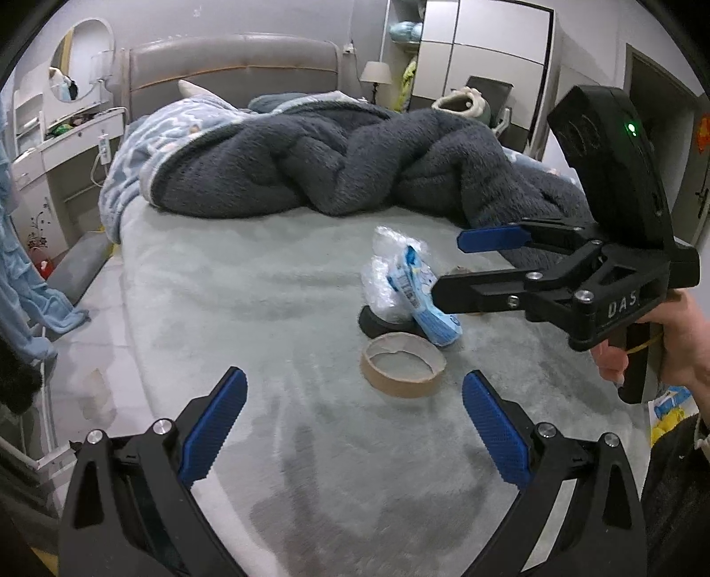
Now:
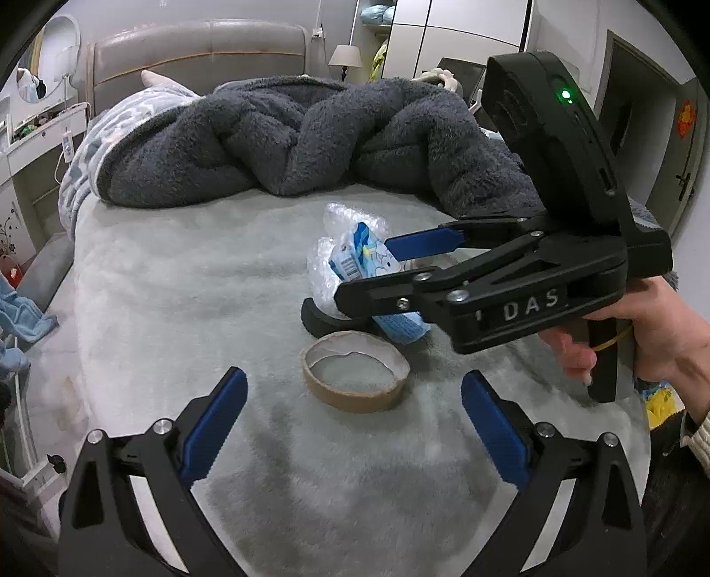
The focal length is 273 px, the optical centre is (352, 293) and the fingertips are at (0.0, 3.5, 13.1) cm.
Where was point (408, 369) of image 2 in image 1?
[445, 365]
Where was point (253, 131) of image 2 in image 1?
[307, 155]
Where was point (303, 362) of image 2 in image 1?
[364, 355]
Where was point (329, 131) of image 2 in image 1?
[374, 159]
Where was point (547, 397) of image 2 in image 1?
[563, 398]
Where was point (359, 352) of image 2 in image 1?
[405, 351]
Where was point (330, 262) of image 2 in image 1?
[387, 277]
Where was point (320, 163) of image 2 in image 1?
[366, 188]
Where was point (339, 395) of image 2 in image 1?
[393, 381]
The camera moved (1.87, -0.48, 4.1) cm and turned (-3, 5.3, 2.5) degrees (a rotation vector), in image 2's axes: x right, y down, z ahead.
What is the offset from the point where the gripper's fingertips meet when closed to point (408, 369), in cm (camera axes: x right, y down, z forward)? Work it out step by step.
Match in image 1: (445, 365)
Lens distortion: too large to triangulate
Depth by eye ~ 13.5 cm
Right of the camera ~ 2.9 cm
Down from the camera ~ 3.9 cm
Offset = (right, down, depth) - fingertips = (2.9, 3.9, 13.5) - (0.0, 3.5, 13.1) = (2.9, 0.4, 0.4) cm
Between the fingers? maybe
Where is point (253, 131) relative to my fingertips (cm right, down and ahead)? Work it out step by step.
Match in image 1: (307, 155)
Lens distortion: too large to triangulate
Depth by eye ~ 25.0 cm
Right of the camera ~ -11.0 cm
Down from the camera ~ -18.0 cm
Offset = (right, down, depth) - fingertips = (-11.0, -18.0, 25.0) - (0.0, 3.5, 13.1) = (-11.0, -21.5, 11.9) cm
Between the fingers? no
